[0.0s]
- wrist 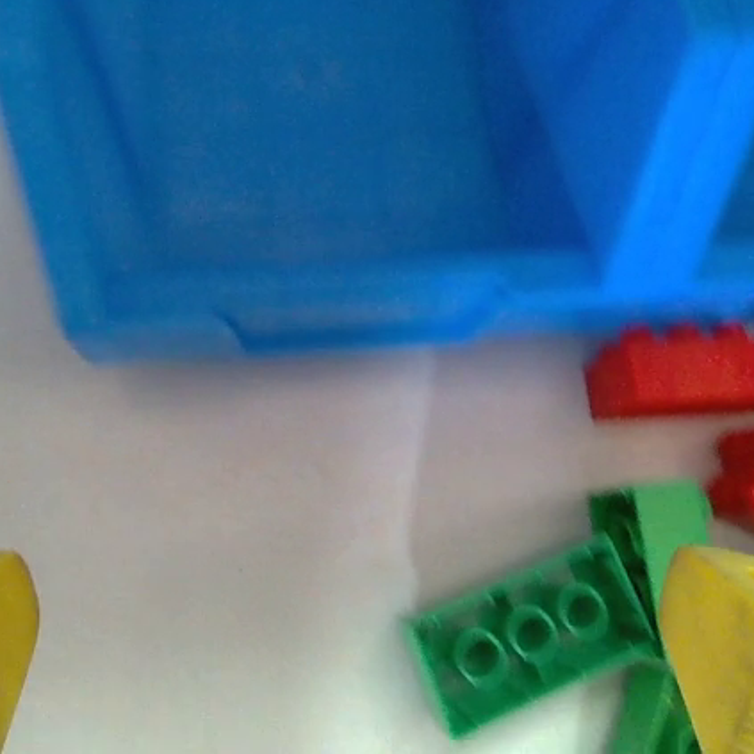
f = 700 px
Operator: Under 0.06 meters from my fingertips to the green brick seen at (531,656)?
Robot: No
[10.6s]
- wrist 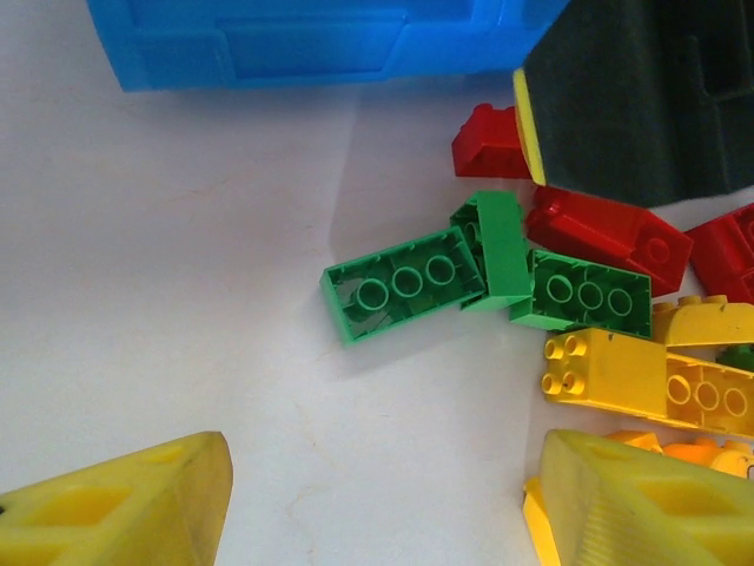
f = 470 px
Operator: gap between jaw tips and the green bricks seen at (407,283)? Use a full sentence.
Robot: The distance separating the green bricks seen at (407,283) from the fingertips is 0.109 meters.
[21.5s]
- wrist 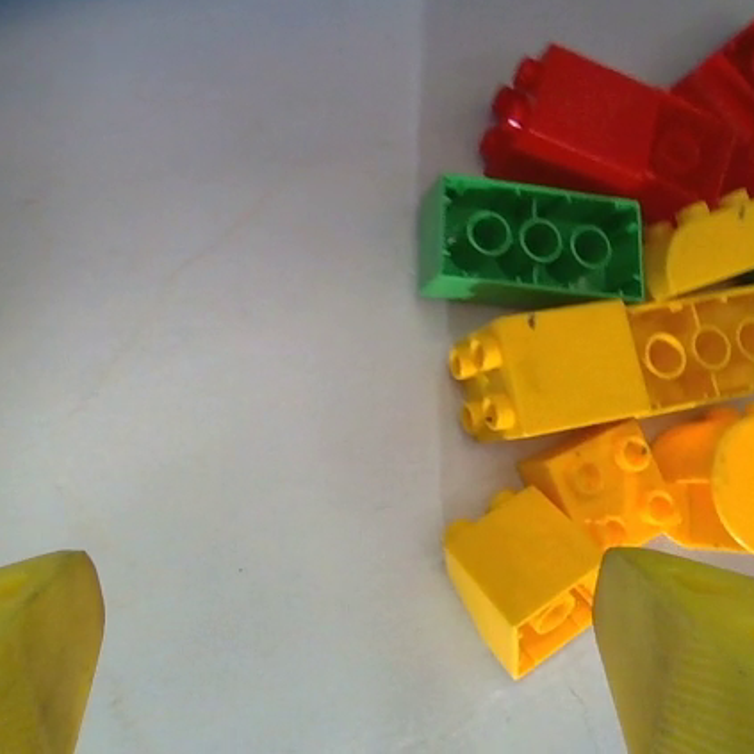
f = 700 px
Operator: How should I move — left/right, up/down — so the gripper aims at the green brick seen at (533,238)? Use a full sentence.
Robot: The lateral and vertical move bringing the gripper in line with the green brick seen at (533,238) is 0.057 meters to the right and 0.005 meters up.
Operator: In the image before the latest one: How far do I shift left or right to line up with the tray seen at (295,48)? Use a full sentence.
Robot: The lateral shift required before the jaws line up with the tray seen at (295,48) is 0.035 meters to the left.
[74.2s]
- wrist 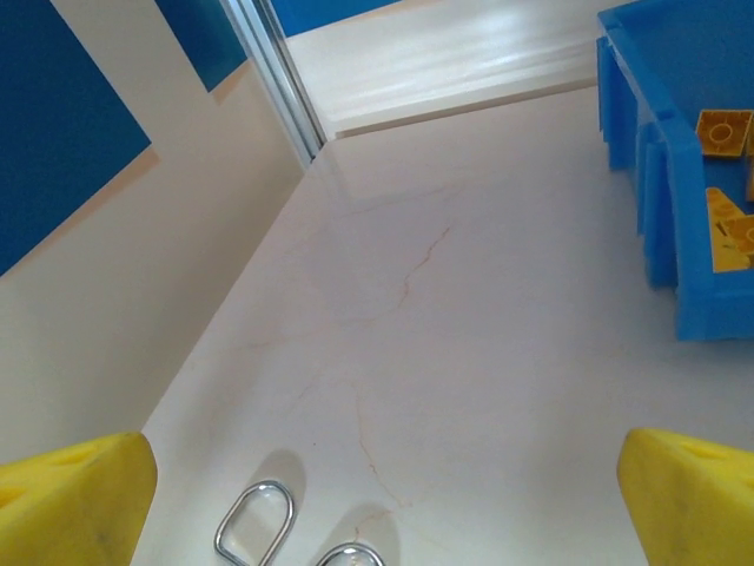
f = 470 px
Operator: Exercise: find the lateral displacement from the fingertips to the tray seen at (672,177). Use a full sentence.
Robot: The left-right offset of the tray seen at (672,177) with respect to the end effector is 0.128 meters to the right.
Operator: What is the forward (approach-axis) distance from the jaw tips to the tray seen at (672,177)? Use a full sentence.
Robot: Ignoring sideways offset, the tray seen at (672,177) is ahead of the fingertips along the approach axis by 0.135 meters.
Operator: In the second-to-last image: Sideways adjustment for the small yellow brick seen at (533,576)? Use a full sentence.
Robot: To be in line with the small yellow brick seen at (533,576), the fingertips should slide 0.048 meters to the right.
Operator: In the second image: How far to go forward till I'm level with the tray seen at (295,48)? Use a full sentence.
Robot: For the fingertips to be even with the tray seen at (295,48), the arm must advance 0.135 meters.
